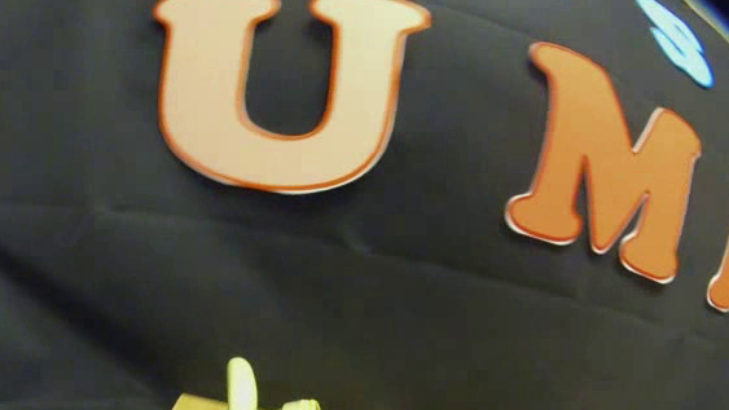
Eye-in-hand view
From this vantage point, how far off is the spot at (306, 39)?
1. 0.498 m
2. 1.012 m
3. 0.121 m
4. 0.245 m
1. 0.498 m
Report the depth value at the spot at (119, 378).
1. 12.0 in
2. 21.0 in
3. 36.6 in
2. 21.0 in
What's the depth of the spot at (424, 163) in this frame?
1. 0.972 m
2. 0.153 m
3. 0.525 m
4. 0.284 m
3. 0.525 m
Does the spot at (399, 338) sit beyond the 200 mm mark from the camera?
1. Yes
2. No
1. Yes
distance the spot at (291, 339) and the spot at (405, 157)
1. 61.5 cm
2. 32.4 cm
2. 32.4 cm
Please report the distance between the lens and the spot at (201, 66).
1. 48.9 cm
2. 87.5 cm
1. 48.9 cm
